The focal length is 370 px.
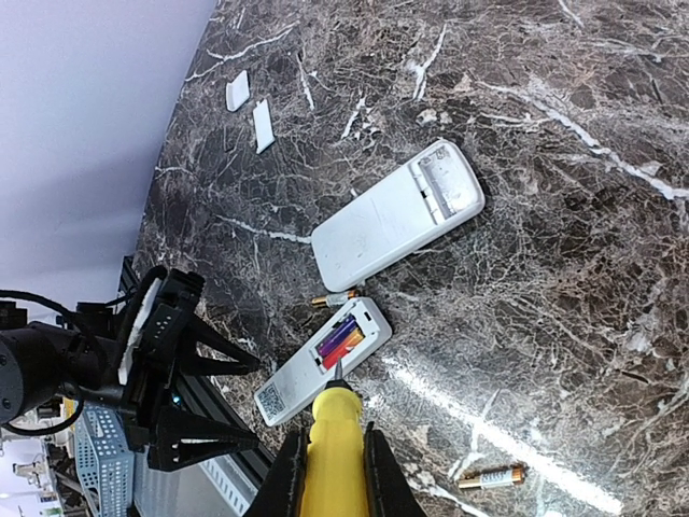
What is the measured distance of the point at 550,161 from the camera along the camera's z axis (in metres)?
0.189

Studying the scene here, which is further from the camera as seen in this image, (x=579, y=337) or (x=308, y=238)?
(x=308, y=238)

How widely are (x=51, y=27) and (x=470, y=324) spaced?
70.2 cm

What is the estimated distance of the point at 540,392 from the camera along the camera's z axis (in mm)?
182

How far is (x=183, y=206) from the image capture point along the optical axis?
484 millimetres

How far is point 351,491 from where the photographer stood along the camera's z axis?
6.4cm

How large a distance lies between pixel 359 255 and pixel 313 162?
111 mm

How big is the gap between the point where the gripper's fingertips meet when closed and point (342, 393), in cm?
3.8

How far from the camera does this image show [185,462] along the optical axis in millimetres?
230

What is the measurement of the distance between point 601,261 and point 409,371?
5.62 inches

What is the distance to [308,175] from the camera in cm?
32.2

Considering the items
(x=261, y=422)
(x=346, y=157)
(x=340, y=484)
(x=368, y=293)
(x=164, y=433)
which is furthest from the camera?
(x=261, y=422)

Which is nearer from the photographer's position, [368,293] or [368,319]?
[368,319]

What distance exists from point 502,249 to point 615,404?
116 mm

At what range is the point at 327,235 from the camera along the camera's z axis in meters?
0.276

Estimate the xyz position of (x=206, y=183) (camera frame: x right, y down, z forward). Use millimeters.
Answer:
(-164, -97, 446)

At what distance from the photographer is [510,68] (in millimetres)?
206

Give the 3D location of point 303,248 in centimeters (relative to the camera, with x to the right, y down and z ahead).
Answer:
(-2.7, -0.9, 31.8)

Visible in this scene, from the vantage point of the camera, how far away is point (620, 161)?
16.1 centimetres

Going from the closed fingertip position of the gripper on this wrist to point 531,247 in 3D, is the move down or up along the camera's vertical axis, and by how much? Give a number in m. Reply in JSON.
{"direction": "up", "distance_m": 0.059}

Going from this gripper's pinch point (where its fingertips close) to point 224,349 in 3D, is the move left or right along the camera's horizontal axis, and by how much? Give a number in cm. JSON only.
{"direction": "left", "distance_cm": 9.3}

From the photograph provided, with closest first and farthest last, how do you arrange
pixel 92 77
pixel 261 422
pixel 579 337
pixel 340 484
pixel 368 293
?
pixel 340 484 < pixel 579 337 < pixel 368 293 < pixel 261 422 < pixel 92 77

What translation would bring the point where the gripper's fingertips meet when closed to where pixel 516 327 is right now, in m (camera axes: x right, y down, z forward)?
(0.107, -0.011, 0.104)

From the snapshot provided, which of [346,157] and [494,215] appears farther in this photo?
[346,157]

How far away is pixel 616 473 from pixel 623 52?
25.1 cm

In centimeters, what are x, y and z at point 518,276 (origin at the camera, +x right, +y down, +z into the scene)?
(10.9, 1.0, 20.0)

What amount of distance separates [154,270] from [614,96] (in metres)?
0.304
